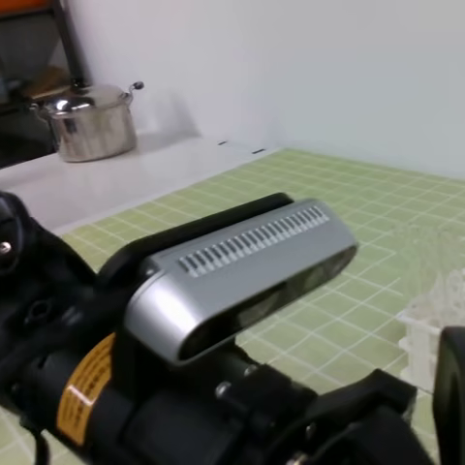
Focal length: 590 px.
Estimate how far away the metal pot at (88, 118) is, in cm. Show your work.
True size ≈ 19.1 cm
Edges: (87, 86), (93, 159)
Size in pixels = sqrt((93 - 87)^2 + (159 - 86)^2) = 73 px
Distance from the camera = focal length * true size / size in pixels = 590 * 19.1 / 73 = 154.4 cm
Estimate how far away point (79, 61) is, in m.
1.900
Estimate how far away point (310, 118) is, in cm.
118.2
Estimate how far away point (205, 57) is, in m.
1.371
